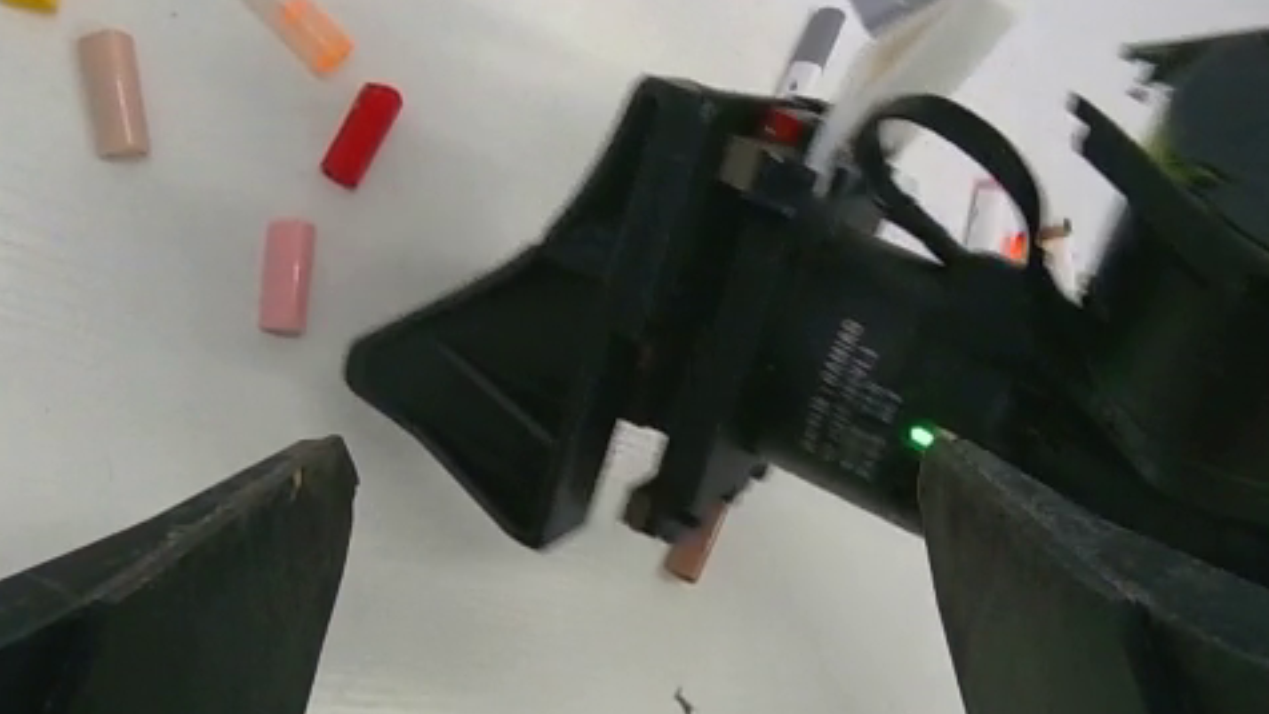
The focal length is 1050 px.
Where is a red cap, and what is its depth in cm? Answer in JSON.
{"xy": [377, 107], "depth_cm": 30.3}
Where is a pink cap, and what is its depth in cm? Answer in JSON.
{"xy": [286, 267], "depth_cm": 28.8}
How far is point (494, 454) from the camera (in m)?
0.23
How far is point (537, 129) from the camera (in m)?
0.34
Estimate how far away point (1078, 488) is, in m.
0.18
